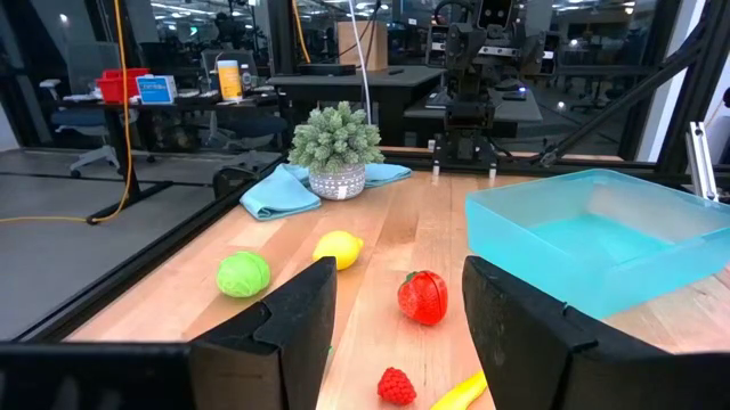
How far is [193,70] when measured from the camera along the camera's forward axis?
12.255ft

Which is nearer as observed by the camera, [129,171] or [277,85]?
[277,85]

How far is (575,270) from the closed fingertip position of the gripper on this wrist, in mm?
270

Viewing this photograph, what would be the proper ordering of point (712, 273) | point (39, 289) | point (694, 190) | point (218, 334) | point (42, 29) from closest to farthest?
point (218, 334) → point (712, 273) → point (694, 190) → point (39, 289) → point (42, 29)

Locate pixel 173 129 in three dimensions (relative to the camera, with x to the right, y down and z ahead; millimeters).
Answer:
(-2002, -821, 3780)

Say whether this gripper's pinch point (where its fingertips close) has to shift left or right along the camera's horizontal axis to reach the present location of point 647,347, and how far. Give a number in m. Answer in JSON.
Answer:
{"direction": "right", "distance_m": 0.036}

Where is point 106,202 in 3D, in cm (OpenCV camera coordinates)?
(-193.0, -5.0, 269.8)

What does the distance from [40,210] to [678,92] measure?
3.46 meters

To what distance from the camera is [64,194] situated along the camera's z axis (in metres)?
2.85

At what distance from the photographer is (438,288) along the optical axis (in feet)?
1.08

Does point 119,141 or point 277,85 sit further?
point 119,141

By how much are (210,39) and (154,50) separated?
60.7cm

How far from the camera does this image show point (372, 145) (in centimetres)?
58.0

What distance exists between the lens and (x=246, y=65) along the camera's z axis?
224.4 cm

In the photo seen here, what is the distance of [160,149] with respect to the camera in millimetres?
3851

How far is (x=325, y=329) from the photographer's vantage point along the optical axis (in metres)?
0.09

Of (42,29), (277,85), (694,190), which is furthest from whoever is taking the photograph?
(42,29)

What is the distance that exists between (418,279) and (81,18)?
4479 millimetres

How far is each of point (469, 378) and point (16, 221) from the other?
321.5 cm

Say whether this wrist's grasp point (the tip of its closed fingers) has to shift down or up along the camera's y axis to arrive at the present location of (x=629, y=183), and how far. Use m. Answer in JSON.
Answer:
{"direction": "up", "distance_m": 0.053}

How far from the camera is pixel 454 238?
48.7cm

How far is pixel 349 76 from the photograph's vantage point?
3.592 ft

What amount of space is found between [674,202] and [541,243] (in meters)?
0.25

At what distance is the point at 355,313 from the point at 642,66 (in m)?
3.78

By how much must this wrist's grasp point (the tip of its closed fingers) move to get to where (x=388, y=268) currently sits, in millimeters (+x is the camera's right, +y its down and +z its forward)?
(13, 49, 315)

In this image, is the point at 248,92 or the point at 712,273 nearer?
the point at 712,273

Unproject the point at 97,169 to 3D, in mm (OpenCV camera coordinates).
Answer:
(-2521, -371, 3404)
